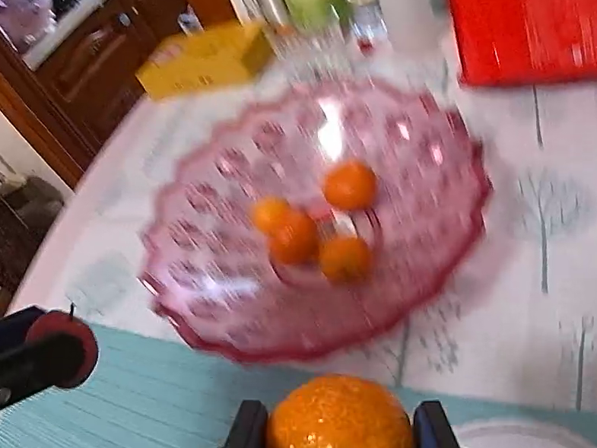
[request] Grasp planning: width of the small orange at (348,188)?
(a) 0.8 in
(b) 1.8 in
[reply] (b) 1.8 in
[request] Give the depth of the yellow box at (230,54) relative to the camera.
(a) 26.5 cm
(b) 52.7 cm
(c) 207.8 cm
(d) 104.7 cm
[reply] (b) 52.7 cm
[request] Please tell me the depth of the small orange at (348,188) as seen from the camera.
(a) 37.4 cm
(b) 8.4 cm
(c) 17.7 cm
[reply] (a) 37.4 cm
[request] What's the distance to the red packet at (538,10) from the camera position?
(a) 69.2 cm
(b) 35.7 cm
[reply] (b) 35.7 cm
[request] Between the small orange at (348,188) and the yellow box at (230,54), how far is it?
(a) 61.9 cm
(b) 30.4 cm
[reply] (b) 30.4 cm
